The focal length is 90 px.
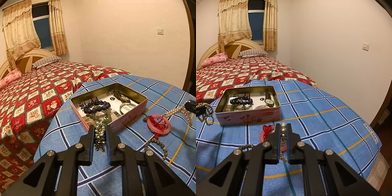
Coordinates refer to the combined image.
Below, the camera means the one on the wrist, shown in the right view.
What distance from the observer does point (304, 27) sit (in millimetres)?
1591

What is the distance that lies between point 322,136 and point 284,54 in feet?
8.445

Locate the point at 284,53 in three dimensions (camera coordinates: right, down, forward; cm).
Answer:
(-24.6, -125.9, 238.1)

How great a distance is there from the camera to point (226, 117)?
19.9 cm

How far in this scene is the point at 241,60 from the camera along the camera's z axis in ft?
4.281

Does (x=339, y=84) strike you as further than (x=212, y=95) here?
Yes

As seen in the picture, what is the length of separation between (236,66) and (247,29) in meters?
1.547

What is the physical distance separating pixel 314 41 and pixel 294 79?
136.7 cm

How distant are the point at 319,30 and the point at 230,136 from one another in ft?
6.089

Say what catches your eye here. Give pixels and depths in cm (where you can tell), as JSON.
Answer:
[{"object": "tin", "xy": [249, 119], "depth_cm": 23.0}, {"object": "pearl necklace", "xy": [283, 134]}, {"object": "watch", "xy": [269, 102], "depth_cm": 31.2}, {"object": "bracelet", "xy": [208, 116]}]

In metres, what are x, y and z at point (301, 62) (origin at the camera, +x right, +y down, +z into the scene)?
(0.185, -0.828, 2.038)

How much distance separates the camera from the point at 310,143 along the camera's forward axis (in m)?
0.206

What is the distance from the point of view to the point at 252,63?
1.060 meters

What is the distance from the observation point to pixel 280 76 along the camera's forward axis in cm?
58.9

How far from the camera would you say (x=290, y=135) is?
0.088 metres

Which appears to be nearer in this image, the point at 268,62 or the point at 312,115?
the point at 312,115

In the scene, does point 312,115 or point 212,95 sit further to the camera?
point 212,95

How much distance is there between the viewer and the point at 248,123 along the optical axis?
0.774 feet
